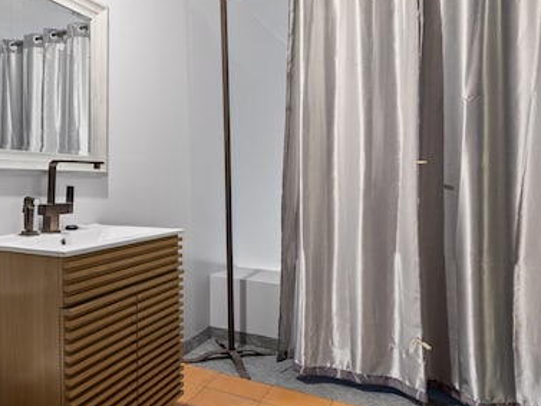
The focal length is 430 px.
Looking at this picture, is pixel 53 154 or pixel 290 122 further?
pixel 290 122

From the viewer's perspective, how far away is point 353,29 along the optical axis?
7.53 feet

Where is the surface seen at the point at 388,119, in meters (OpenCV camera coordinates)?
(0.59, -0.43, 2.27)

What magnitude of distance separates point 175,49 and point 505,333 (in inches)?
89.4

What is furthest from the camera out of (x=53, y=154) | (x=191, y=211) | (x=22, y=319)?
(x=191, y=211)

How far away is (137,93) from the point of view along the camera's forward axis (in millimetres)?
2206

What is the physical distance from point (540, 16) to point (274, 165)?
73.9 inches

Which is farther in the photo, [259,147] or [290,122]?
[259,147]

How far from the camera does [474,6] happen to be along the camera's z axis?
2.08 m

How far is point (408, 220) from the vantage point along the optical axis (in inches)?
85.9

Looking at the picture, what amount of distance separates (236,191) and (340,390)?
167 cm

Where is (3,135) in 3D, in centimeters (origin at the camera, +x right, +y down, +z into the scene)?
(-98, -25, 147)

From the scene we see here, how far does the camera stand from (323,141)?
94.3 inches

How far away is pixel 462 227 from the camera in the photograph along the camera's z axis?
214 cm

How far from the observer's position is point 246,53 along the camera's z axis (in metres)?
3.32

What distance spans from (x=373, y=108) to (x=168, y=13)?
131 cm

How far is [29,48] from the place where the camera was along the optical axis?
61.9 inches

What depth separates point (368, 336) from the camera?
231cm

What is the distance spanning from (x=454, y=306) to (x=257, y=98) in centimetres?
202

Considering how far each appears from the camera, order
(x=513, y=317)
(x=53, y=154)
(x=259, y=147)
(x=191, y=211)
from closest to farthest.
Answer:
(x=53, y=154)
(x=513, y=317)
(x=191, y=211)
(x=259, y=147)

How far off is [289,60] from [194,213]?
3.63ft

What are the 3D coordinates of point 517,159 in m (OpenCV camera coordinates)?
(1.10, -0.20, 2.09)
